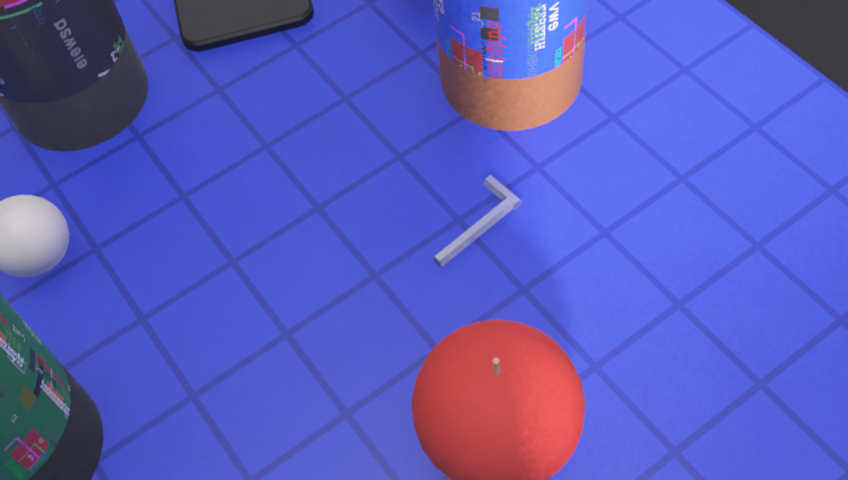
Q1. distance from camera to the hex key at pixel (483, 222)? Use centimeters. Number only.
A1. 49.1

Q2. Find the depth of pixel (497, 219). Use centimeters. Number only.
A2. 49.4

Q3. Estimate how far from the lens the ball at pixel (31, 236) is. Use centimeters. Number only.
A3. 47.4

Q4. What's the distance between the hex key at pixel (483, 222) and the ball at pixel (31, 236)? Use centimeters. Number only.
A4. 21.2

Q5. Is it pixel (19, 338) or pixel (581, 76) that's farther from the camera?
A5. pixel (581, 76)

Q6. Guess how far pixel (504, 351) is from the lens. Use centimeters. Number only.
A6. 39.1

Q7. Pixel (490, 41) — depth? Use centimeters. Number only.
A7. 47.3

